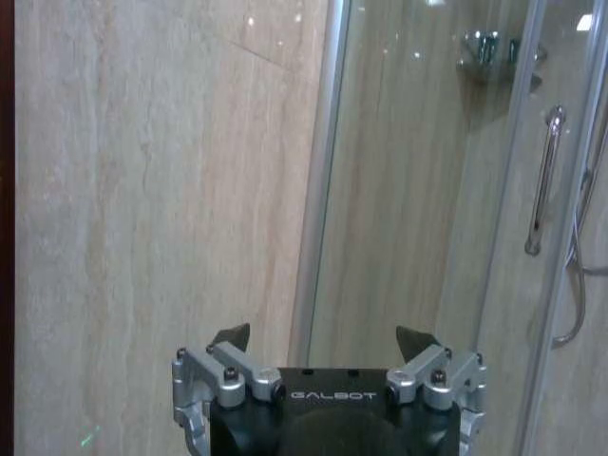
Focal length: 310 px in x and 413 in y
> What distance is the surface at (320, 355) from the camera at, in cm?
70.9 centimetres
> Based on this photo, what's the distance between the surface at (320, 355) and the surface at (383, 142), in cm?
37.8 centimetres
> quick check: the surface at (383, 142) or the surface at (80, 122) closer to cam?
The surface at (80, 122)
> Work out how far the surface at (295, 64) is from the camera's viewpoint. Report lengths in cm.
63.5 centimetres
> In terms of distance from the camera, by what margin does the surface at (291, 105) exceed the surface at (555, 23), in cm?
23.4 centimetres
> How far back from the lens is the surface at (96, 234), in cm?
45.7 centimetres
